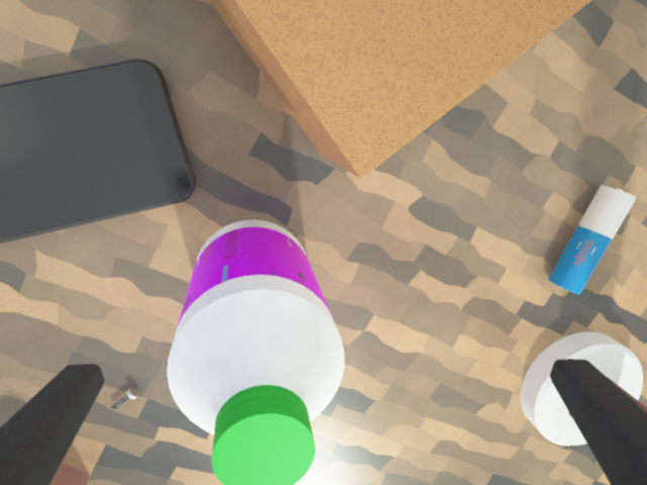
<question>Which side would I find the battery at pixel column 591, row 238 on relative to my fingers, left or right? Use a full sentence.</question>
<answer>To grasp the battery at pixel column 591, row 238, the jaws have to slide right.</answer>
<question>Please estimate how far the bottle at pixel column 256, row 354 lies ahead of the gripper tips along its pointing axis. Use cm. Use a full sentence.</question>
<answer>Measured along the approach axis, the fingertips are short of the bottle at pixel column 256, row 354 by 3 centimeters.</answer>
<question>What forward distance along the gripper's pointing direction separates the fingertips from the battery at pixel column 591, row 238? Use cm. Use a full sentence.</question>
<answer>The gripper's remaining advance to be level with the battery at pixel column 591, row 238 is 16 centimeters.</answer>
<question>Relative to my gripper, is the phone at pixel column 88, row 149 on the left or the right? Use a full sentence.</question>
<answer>Aligning the TCP with the phone at pixel column 88, row 149 requires a shift to the left.</answer>
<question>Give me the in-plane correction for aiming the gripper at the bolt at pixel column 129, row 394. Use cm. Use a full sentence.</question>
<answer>In the plane at right angles to the fingers, the tool must move to align with the bolt at pixel column 129, row 394 by 12 centimeters left and 13 centimeters down.</answer>
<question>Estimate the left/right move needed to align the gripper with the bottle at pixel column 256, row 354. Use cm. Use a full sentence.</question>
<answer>In the left-right direction, the bottle at pixel column 256, row 354 is displaced from the claw by 2 centimeters left.</answer>
